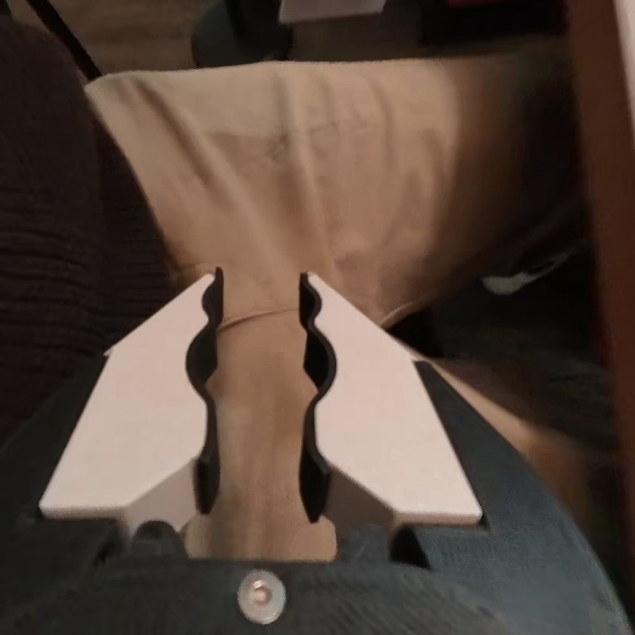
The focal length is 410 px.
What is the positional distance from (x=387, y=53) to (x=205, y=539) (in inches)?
41.06

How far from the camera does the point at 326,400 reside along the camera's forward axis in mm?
83

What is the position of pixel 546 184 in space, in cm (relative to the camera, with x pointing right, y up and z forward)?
(14.2, 8.7, 28.6)

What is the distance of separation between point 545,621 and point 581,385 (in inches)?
10.54

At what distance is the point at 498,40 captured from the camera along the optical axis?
0.93 meters

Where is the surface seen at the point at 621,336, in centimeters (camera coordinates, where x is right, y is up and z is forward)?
(11.4, -0.7, 17.7)

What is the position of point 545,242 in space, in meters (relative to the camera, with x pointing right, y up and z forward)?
(0.158, 0.055, 0.318)

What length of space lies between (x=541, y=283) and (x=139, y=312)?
82.5cm

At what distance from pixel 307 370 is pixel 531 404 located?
18.5cm

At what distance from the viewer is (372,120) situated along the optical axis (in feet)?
0.83

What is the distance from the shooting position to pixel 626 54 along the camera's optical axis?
0.574ft

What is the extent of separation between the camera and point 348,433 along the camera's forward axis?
0.08 meters

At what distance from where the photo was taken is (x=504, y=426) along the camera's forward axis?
222 mm

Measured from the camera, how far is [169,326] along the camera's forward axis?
0.10 m

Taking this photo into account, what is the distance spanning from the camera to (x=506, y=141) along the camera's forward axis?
27.1cm

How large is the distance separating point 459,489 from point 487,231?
249 millimetres

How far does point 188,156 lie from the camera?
236mm
